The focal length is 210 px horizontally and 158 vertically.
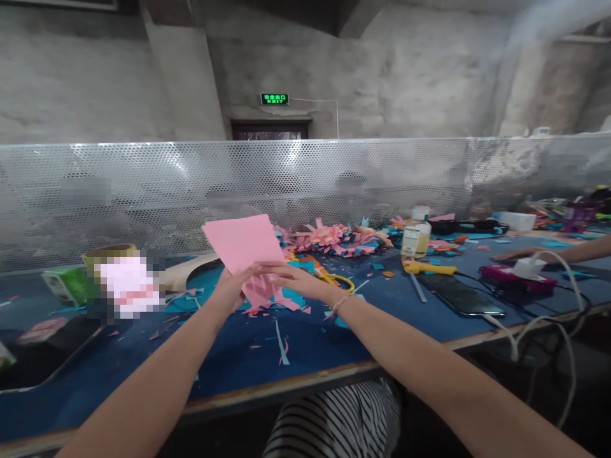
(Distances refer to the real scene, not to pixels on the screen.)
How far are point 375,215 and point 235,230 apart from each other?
2.407 ft

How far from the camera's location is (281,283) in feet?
1.071

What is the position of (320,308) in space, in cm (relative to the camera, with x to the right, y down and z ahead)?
(2.8, 20.5, 40.2)

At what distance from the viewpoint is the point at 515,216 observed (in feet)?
2.988

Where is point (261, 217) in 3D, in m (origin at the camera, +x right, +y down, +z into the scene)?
(-0.093, -0.030, 0.422)

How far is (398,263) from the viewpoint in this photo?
1.983ft

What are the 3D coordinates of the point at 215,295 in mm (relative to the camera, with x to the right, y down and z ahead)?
(-139, 136, 303)

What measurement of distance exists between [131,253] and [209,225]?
0.196 metres

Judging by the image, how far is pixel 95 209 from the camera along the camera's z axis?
103.4 cm

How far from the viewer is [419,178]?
3.488 feet

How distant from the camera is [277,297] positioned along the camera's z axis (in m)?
0.439

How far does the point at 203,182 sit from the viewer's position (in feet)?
3.833

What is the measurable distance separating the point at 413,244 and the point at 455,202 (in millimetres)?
628

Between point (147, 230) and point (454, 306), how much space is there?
1.318m

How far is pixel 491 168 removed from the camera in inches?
38.31

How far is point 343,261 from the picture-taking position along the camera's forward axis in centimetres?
63.0
